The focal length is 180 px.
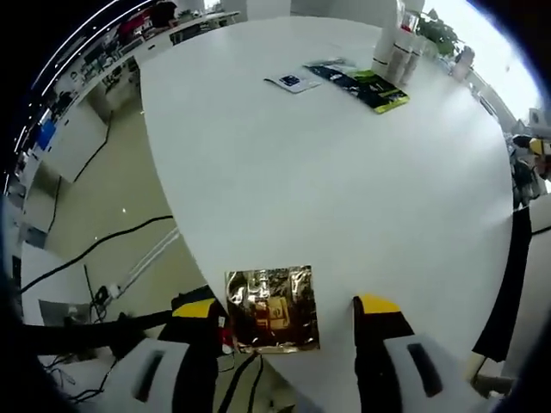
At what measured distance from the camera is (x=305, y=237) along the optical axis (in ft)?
0.444

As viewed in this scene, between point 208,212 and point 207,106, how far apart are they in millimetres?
153

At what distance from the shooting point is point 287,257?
13.1cm

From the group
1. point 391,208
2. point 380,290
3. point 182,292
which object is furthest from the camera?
point 182,292

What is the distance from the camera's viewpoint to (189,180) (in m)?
0.154

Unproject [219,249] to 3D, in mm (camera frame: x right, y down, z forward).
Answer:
(-50, 24, 133)

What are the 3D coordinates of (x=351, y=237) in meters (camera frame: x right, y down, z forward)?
(0.053, 0.015, 0.135)

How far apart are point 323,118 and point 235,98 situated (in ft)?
0.379

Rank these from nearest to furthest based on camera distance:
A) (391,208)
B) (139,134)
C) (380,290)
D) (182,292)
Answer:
(380,290)
(391,208)
(182,292)
(139,134)

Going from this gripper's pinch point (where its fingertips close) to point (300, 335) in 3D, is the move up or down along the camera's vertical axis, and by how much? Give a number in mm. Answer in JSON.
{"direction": "down", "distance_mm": 35}

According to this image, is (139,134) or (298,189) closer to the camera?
(298,189)

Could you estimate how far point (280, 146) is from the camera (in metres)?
0.163

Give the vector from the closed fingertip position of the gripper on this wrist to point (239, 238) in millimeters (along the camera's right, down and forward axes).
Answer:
(-31, -35, 12)

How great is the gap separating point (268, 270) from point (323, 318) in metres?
0.055

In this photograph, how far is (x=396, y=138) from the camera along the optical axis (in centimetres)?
16.9

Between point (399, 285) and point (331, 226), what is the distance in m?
0.079

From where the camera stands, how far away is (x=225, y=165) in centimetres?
15.7

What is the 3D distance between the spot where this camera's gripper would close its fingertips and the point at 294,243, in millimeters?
34

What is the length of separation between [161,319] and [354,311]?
46.4 cm

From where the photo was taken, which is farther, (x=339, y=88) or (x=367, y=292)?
(x=339, y=88)

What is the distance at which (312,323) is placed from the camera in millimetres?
115

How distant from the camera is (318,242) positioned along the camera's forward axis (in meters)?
0.134

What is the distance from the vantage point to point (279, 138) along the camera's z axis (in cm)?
16.6

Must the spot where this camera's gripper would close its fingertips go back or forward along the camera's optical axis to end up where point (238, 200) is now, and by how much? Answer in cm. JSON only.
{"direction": "forward", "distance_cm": 2.1}

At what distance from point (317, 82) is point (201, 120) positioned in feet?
0.545

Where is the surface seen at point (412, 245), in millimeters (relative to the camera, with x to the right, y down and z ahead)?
(115, 25, 131)

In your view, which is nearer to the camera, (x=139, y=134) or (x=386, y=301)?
(x=386, y=301)
